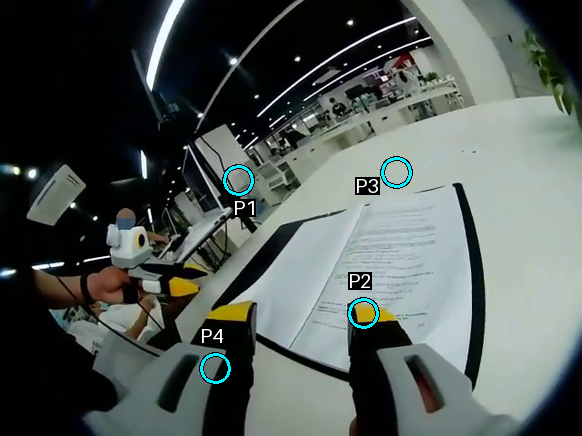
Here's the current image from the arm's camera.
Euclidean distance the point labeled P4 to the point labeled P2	77 millimetres
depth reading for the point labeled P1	4304 millimetres
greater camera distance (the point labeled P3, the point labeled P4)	the point labeled P3
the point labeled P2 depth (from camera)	91 millimetres
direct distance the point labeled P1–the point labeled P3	4301 millimetres
